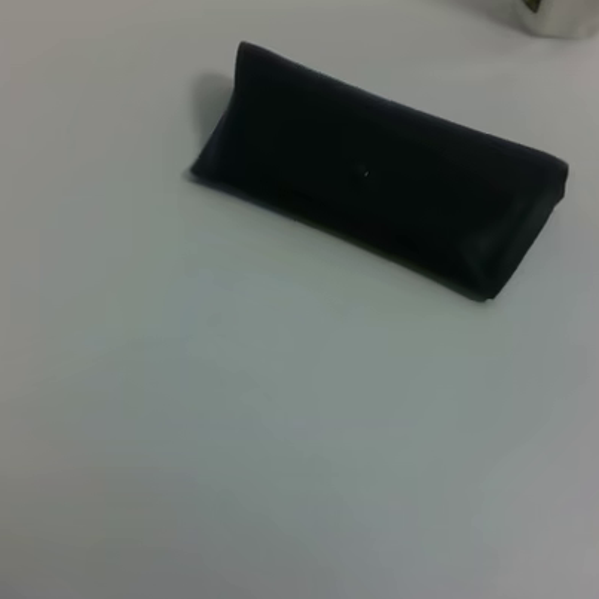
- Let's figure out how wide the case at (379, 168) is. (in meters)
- 0.064 m.
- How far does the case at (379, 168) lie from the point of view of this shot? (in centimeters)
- 39.8 cm.
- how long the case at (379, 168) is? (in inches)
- 5.9 in.
